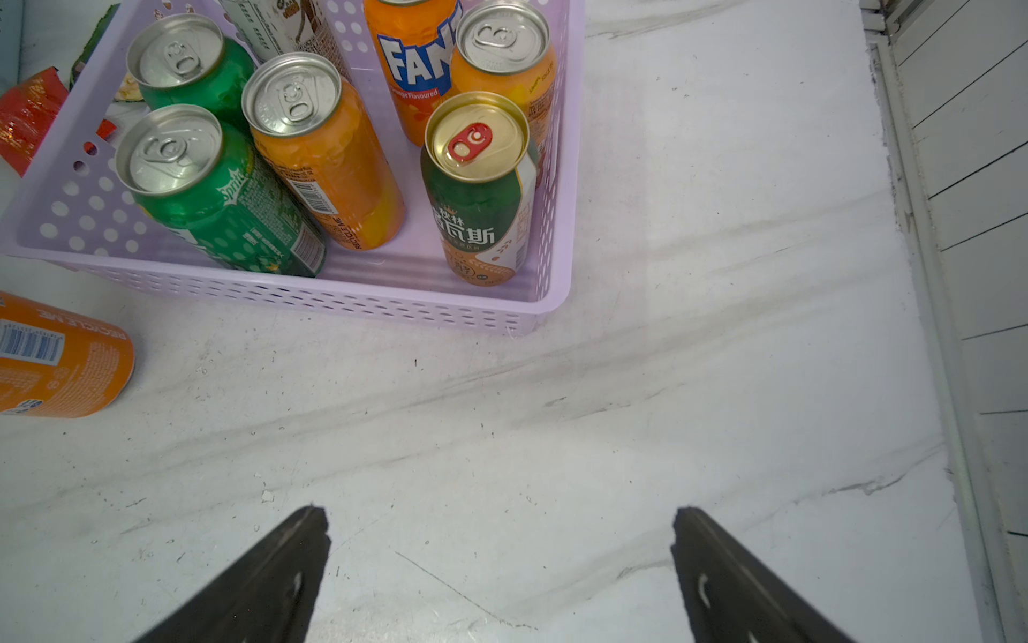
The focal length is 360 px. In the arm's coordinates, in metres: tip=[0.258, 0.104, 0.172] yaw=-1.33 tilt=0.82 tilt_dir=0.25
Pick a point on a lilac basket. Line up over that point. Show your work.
Lilac basket: at (76, 239)
Spot straight below the gripper: (503, 489)
Error right in the image ≈ -0.290 m
Error up in the image ≈ 0.144 m
Image right, in the arm's axes = (cos(yaw), sin(yaw)) = (cos(-1.33), sin(-1.33)) = (0.238, -0.971)
Image up, in the arm's axes = (-sin(yaw), cos(yaw)) = (0.971, 0.238)
Move = error right × image right + error up × image up = -0.290 × (0.238, -0.971) + 0.144 × (0.971, 0.238) = (0.071, 0.316) m
Goal = tip + move = (0.258, 0.104) + (0.071, 0.316) = (0.329, 0.420) m
Distance to move = √(0.071² + 0.316²) = 0.324 m
Lined up already (within 0.02 m)? 0.324 ≥ 0.02, so no
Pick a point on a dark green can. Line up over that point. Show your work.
Dark green can: at (201, 181)
Spot straight below the gripper: (503, 489)
Error right in the image ≈ -0.155 m
Error up in the image ≈ 0.139 m
Image right, in the arm's axes = (cos(yaw), sin(yaw)) = (cos(-1.33), sin(-1.33)) = (0.238, -0.971)
Image up, in the arm's axes = (-sin(yaw), cos(yaw)) = (0.971, 0.238)
Move = error right × image right + error up × image up = -0.155 × (0.238, -0.971) + 0.139 × (0.971, 0.238) = (0.098, 0.184) m
Goal = tip + move = (0.258, 0.104) + (0.098, 0.184) = (0.356, 0.288) m
Distance to move = √(0.098² + 0.184²) = 0.208 m
Lined up already (within 0.02 m)? 0.208 ≥ 0.02, so no
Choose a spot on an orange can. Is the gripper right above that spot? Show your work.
Orange can: at (316, 139)
Spot straight below the gripper: (503, 489)
Error right in the image ≈ -0.102 m
Error up in the image ≈ 0.166 m
Image right, in the arm's axes = (cos(yaw), sin(yaw)) = (cos(-1.33), sin(-1.33)) = (0.238, -0.971)
Image up, in the arm's axes = (-sin(yaw), cos(yaw)) = (0.971, 0.238)
Move = error right × image right + error up × image up = -0.102 × (0.238, -0.971) + 0.166 × (0.971, 0.238) = (0.137, 0.139) m
Goal = tip + move = (0.258, 0.104) + (0.137, 0.139) = (0.395, 0.243) m
Distance to move = √(0.137² + 0.139²) = 0.195 m
Lined up (within 0.02 m)? 0.195 ≥ 0.02, so no
